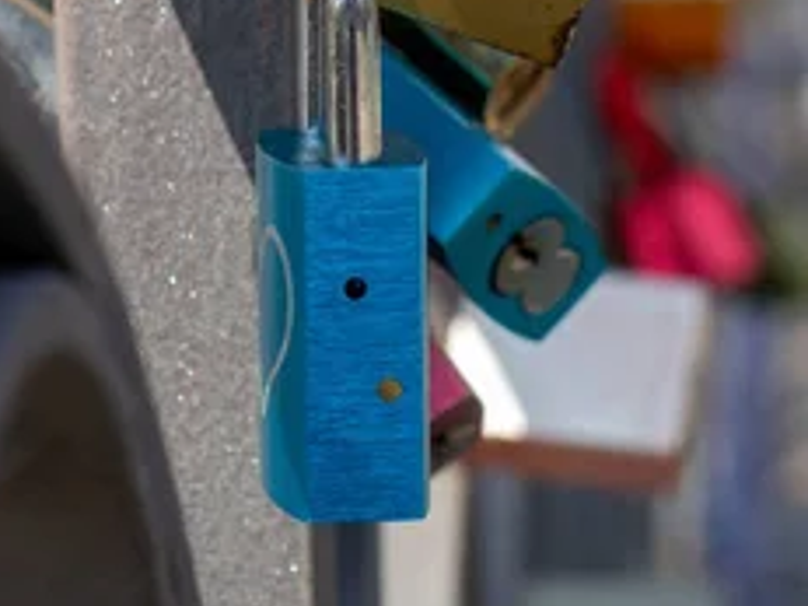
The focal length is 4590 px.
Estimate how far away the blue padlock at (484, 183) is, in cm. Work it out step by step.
Endpoints: (383, 71), (604, 267)
Physical size ~ 3.8 cm
Size in the image = sqrt((604 - 383)**2 + (267 - 71)**2) = 295 px
Depth = focal length * physical size / size in the image = 4590 * 3.8 / 295 = 59.1 cm
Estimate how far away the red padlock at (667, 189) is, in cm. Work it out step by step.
Endpoints: (599, 74), (761, 276)
Physical size ~ 7.1 cm
Size in the image = sqrt((761 - 599)**2 + (276 - 74)**2) = 259 px
Depth = focal length * physical size / size in the image = 4590 * 7.1 / 259 = 125.8 cm
